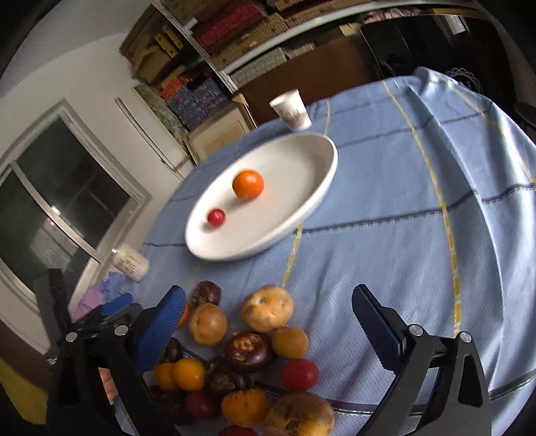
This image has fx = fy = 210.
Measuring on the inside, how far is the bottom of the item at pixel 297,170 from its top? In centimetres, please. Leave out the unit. 3.4
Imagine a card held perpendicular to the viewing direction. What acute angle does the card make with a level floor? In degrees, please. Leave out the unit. 55
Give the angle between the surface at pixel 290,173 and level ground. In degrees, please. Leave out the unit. 3
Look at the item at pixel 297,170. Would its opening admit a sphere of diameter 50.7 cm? no
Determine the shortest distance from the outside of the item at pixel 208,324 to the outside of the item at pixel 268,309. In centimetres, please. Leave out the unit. 2.9
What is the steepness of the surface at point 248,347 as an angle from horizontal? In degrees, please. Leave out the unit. 29
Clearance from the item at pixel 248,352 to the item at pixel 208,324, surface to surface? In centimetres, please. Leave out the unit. 3.0
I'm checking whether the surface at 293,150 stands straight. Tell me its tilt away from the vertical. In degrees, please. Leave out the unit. 56
